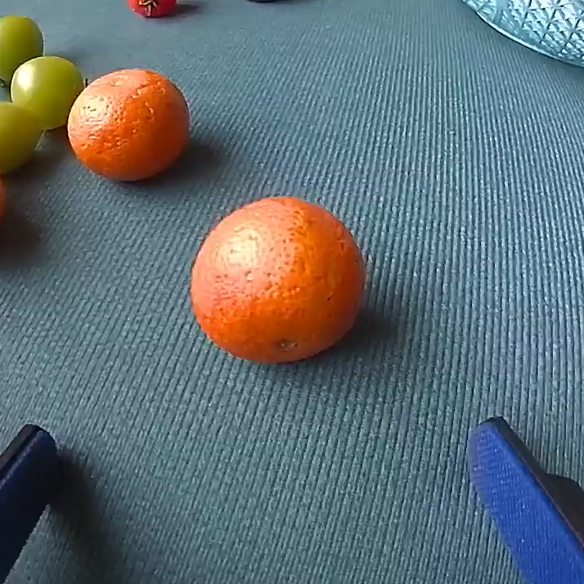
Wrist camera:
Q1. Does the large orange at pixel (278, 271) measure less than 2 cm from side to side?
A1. no

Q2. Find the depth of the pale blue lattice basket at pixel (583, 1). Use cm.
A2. I'd say 15.1 cm.

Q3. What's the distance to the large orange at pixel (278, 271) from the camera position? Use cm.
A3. Roughly 9.9 cm from the viewpoint.

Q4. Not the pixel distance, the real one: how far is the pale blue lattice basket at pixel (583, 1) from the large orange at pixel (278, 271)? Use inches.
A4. Around 7.1 in, point to point.

